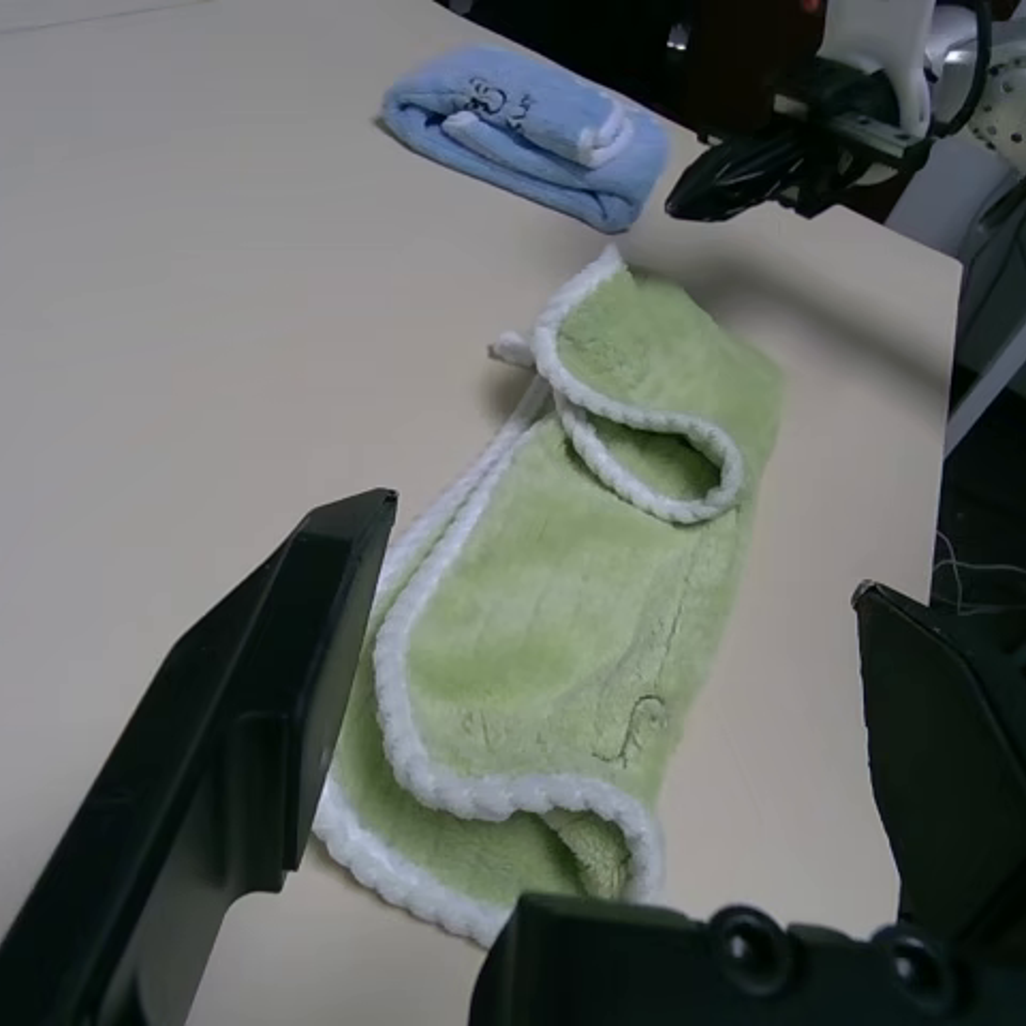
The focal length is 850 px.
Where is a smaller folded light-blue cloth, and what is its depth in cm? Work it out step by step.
Position in the image: (522, 133)
Edge pixels: (406, 76), (657, 181)
Size in pixels = √((657 − 406)² + (181 − 76)²) = 272 px
Actual size ≈ 16.3 cm
Depth = focal length × actual size / size in pixels = 850 × 16.3 / 272 = 50.9 cm
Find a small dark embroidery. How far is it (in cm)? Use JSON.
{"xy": [635, 729], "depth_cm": 24.2}
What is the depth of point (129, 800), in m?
0.066
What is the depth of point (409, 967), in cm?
20.3
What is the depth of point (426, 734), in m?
0.213
